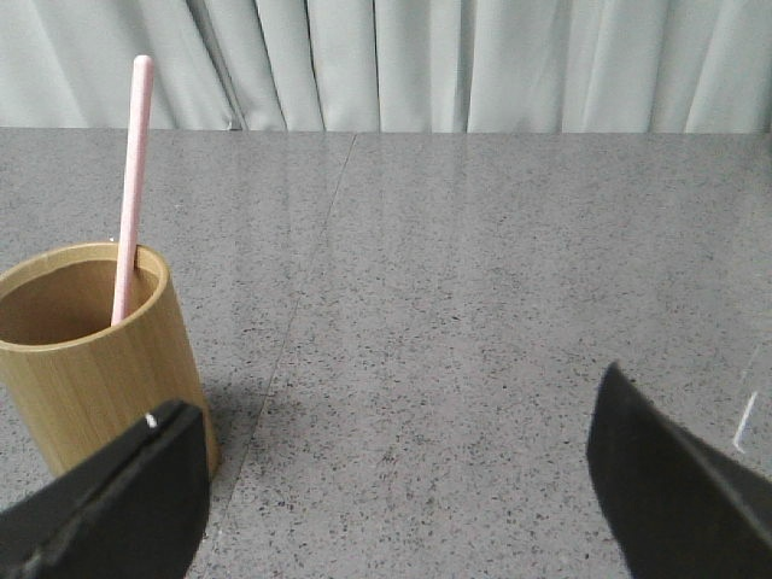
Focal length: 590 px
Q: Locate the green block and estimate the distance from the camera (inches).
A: Can't see any green block
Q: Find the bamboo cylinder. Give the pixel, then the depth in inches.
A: (91,351), 9.5 inches
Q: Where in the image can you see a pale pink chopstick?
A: (129,181)
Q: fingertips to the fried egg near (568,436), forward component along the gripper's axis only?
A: Not visible
